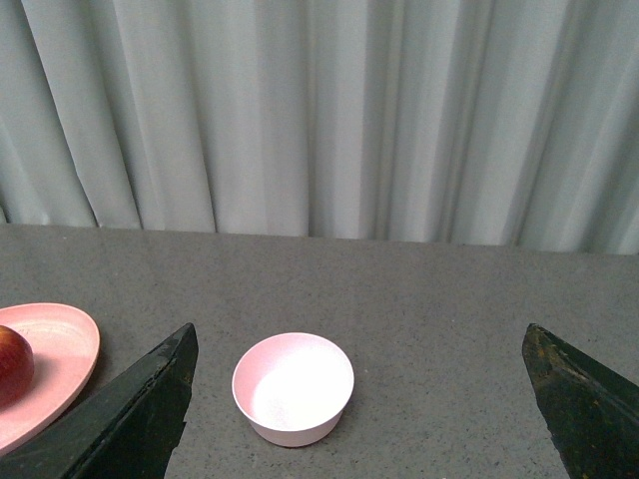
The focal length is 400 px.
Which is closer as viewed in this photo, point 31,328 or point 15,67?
point 31,328

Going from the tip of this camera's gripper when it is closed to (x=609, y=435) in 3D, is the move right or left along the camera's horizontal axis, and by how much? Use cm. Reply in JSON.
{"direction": "right", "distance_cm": 4.6}

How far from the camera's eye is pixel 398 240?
722 millimetres

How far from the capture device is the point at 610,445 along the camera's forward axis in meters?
0.073

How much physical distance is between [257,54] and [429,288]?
16.84 inches

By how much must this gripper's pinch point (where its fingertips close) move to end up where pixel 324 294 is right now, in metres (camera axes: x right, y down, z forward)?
(0.000, 0.052, 0.485)

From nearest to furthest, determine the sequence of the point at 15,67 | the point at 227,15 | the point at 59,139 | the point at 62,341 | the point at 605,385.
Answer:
the point at 605,385 < the point at 62,341 < the point at 227,15 < the point at 15,67 < the point at 59,139

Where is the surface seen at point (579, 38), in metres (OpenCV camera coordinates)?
(0.374, -0.297, 0.568)

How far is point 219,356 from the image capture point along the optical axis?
0.487 meters

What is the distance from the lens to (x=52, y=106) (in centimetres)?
64.6

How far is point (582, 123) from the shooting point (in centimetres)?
60.8

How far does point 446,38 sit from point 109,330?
620 millimetres

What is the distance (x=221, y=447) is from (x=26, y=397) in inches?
8.98

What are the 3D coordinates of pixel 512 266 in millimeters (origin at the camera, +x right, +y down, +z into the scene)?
(316, 37, 649)

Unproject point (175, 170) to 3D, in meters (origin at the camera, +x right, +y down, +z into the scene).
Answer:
(-0.247, -0.127, 0.678)

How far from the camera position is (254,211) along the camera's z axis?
0.722 meters

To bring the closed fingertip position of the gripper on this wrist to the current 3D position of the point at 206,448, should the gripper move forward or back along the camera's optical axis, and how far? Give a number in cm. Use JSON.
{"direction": "forward", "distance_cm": 28.4}

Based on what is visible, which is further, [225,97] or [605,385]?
[225,97]

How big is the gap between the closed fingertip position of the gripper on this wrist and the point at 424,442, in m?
0.345

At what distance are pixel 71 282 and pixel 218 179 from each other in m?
0.286

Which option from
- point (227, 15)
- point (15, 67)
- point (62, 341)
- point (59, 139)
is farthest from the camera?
point (59, 139)

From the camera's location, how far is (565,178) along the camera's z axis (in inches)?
25.73

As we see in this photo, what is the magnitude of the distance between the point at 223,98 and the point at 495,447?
0.586 metres

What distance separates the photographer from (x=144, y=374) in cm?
7.8

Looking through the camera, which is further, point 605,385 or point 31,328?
point 31,328

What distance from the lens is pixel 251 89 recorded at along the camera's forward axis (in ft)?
1.977

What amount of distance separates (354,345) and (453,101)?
400 millimetres
